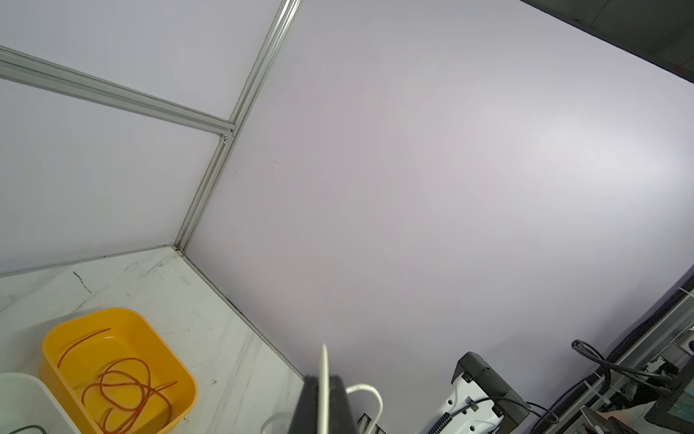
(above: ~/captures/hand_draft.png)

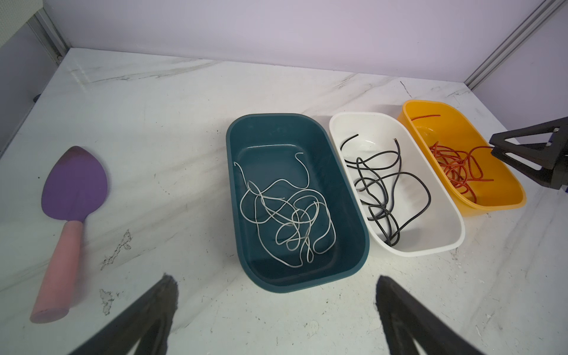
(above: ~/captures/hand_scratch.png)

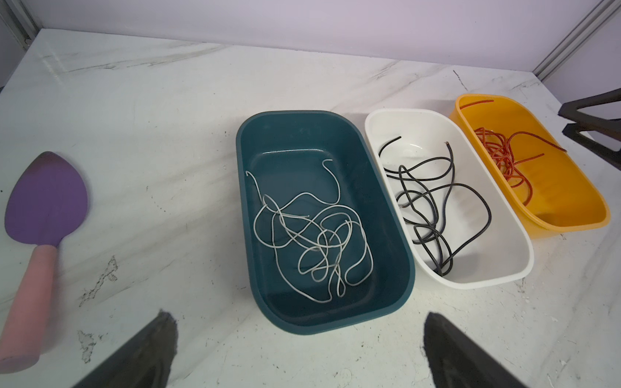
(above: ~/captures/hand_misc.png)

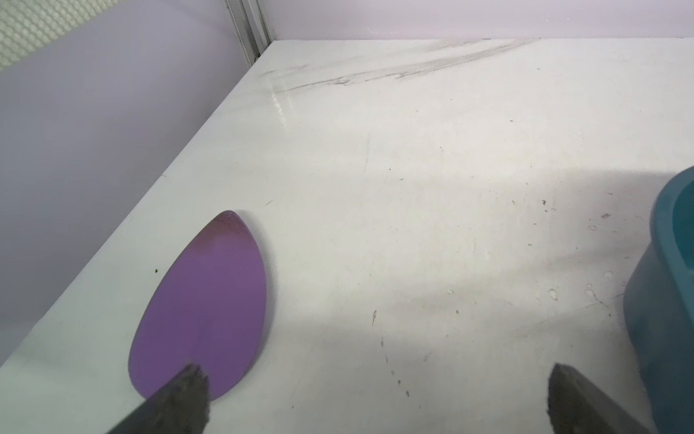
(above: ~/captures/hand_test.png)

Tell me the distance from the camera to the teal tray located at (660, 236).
Around 111 mm.
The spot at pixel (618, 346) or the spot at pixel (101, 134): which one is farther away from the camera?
The spot at pixel (101, 134).
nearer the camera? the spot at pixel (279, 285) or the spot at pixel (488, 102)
The spot at pixel (279, 285).
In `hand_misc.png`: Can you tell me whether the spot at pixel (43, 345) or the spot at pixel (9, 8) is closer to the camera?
The spot at pixel (43, 345).
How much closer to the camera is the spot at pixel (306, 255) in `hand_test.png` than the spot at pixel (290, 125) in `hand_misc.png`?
119 mm.
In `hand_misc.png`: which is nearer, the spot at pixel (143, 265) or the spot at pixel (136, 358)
The spot at pixel (136, 358).
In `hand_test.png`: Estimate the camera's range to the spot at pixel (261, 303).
Around 197 mm.
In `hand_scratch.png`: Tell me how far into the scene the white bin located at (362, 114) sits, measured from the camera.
Around 383 mm.
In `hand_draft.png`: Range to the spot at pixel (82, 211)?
Around 644 mm.
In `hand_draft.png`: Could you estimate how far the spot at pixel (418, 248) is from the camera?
Around 755 mm.
